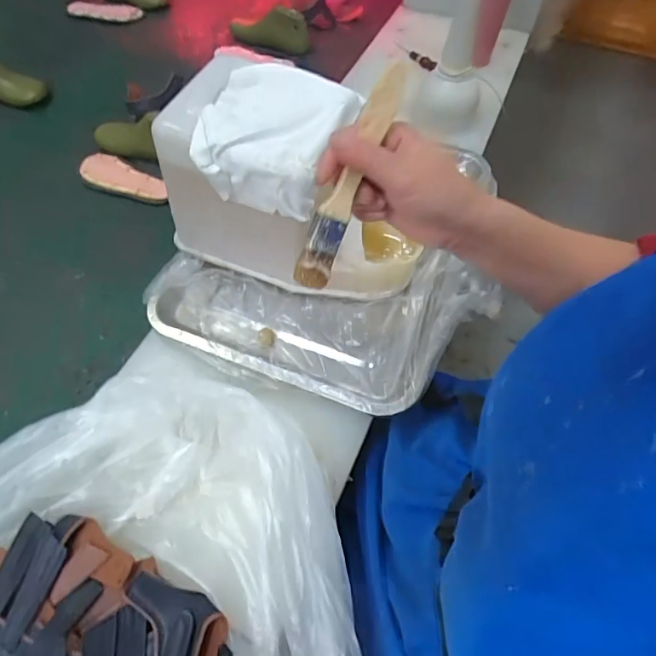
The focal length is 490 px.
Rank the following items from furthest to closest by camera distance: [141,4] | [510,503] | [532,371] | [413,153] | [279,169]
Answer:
1. [141,4]
2. [279,169]
3. [413,153]
4. [532,371]
5. [510,503]

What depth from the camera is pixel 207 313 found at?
19.73 inches

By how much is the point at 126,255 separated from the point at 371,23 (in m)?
0.731

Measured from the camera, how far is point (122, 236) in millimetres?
622

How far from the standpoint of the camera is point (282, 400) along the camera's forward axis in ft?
1.524

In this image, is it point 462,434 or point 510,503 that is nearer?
point 510,503

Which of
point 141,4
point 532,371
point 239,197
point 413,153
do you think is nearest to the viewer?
point 532,371

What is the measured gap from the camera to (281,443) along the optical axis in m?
0.388

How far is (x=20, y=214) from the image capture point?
2.050ft

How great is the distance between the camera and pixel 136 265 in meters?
0.590

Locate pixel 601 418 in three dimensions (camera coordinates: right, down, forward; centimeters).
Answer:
(11.8, 3.9, 21.9)

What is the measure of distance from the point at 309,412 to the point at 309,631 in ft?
0.581

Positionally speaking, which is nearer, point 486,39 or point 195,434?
point 195,434

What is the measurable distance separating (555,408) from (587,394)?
0.016 meters

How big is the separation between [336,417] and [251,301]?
0.480 feet

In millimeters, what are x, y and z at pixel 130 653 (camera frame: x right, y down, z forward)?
(-139, 226, 355)

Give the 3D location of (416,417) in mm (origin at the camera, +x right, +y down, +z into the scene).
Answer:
(86, 88, 494)

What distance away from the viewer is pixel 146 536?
0.401 m

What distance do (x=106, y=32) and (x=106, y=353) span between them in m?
0.806

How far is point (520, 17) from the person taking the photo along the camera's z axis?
31.19 inches

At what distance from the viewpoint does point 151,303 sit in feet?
1.639

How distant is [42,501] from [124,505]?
0.208ft

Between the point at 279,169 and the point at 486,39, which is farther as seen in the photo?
the point at 486,39
